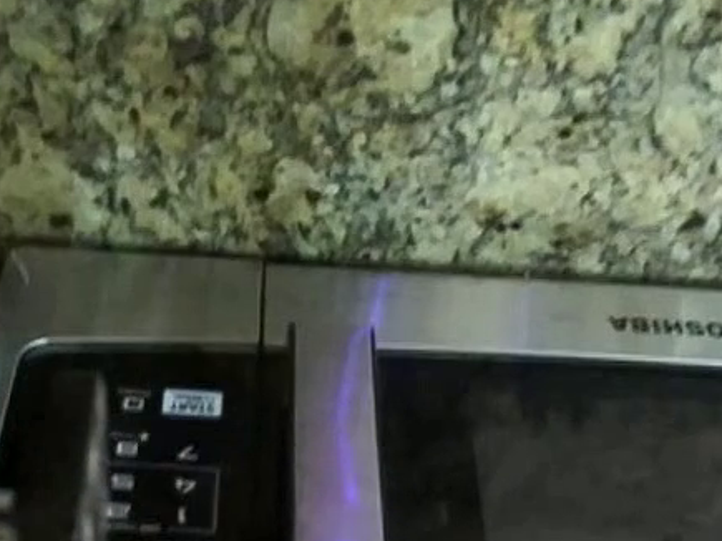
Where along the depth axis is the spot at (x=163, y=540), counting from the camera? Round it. Estimated at 38 centimeters.
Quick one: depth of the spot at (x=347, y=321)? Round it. 45 centimeters or so.
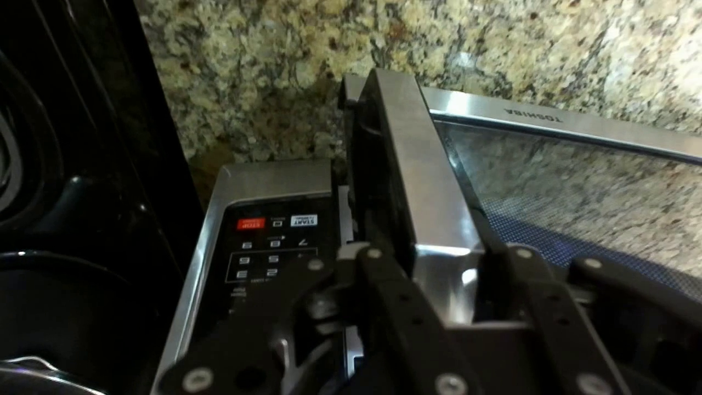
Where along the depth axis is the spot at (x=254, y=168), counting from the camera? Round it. Estimated at 38 centimeters.
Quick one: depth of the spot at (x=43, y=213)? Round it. 35 centimeters or so.
